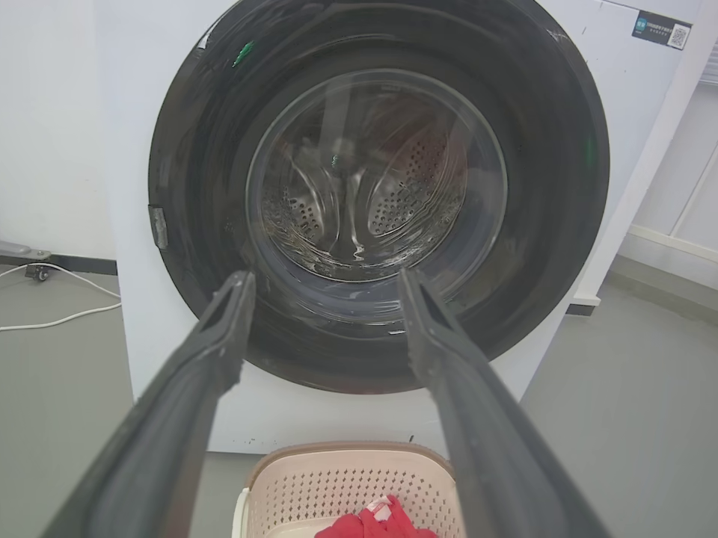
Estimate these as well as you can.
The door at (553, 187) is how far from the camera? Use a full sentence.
The distance from the camera to the door at (553, 187) comes out to 404 millimetres.
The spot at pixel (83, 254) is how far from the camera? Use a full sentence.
The distance from the camera to the spot at pixel (83, 254) comes out to 1017 millimetres.
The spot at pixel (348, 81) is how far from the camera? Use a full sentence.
The distance from the camera to the spot at pixel (348, 81) comes out to 368 millimetres.
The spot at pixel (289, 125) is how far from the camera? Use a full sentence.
The distance from the camera to the spot at pixel (289, 125) comes out to 392 millimetres.
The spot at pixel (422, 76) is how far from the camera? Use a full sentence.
The distance from the camera to the spot at pixel (422, 76) comes out to 364 millimetres.
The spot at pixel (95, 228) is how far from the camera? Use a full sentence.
The distance from the camera to the spot at pixel (95, 228) comes out to 987 millimetres.
